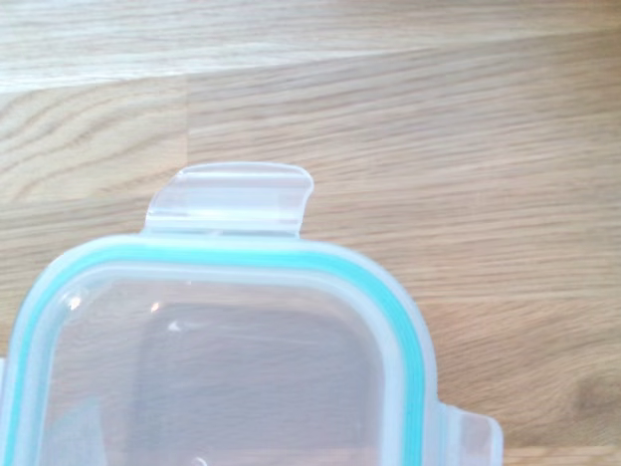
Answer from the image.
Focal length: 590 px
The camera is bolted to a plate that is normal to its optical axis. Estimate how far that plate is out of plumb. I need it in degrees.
76
